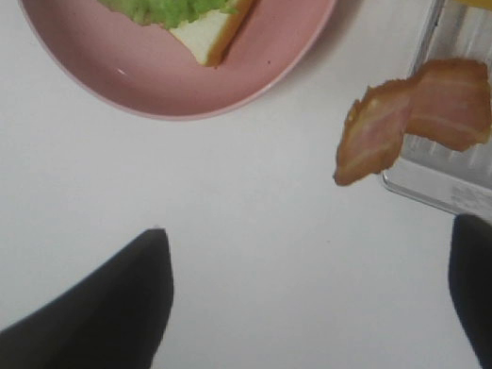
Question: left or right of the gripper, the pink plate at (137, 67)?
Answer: The answer is left.

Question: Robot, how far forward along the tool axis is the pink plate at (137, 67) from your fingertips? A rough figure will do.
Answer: I'd say 0.19 metres.

